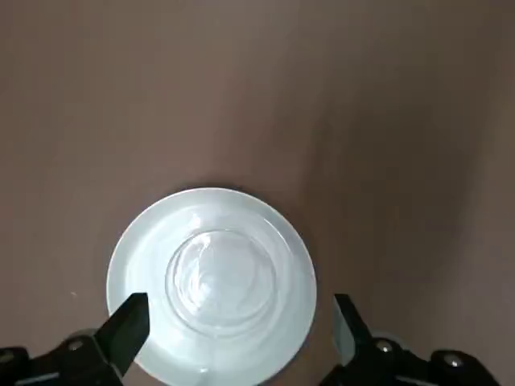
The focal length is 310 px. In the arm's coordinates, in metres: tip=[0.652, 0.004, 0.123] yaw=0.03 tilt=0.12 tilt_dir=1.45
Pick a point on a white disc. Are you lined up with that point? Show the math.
White disc: at (222, 265)
Spot straight below the gripper: (249, 253)
Gap right in the image: about -0.023 m
Gap up in the image: about -0.011 m
Image right, in the arm's axes = (cos(yaw), sin(yaw)) = (cos(0.03), sin(0.03)) = (1.000, 0.030)
Image up, in the arm's axes = (-sin(yaw), cos(yaw)) = (-0.030, 1.000)
Move = gap right * image right + gap up * image up = -0.023 * (1.000, 0.030) + (-0.011) * (-0.030, 1.000) = (-0.023, -0.012) m
New position = tip + move = (0.652, 0.004) + (-0.023, -0.012) = (0.629, -0.008) m
Distance to move = sqrt((-0.023)^2 + (-0.012)^2) = 0.026 m
Lined up (within 0.02 m)? 0.026 >= 0.02, so no
